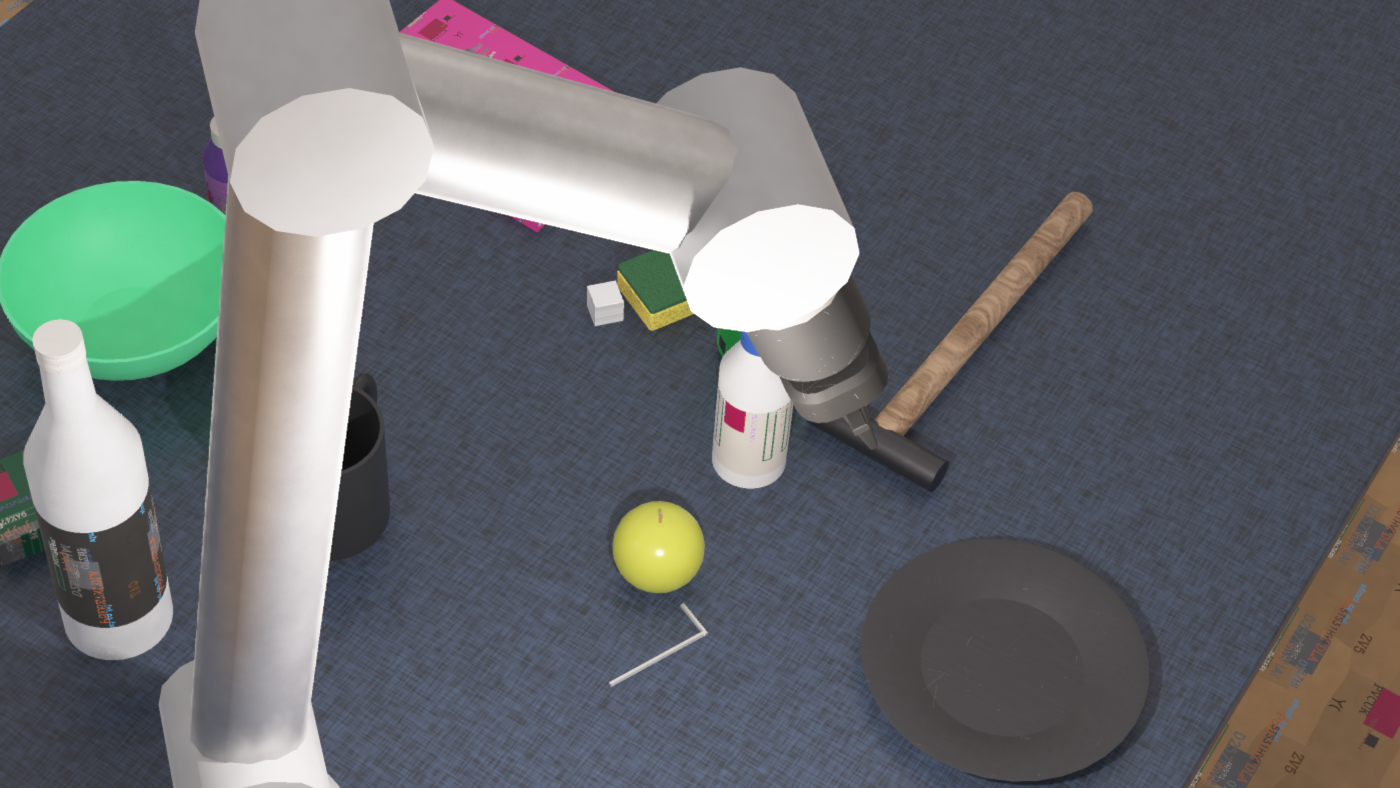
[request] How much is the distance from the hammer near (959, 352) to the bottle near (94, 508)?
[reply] 0.7 m
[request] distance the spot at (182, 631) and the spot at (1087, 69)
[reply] 0.9 m
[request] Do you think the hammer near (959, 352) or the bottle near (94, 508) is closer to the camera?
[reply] the bottle
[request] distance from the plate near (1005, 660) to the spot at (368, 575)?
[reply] 0.5 m
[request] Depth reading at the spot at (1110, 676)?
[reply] 1.8 m
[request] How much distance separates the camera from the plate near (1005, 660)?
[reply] 1.8 m
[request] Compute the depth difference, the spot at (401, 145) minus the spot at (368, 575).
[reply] -0.7 m
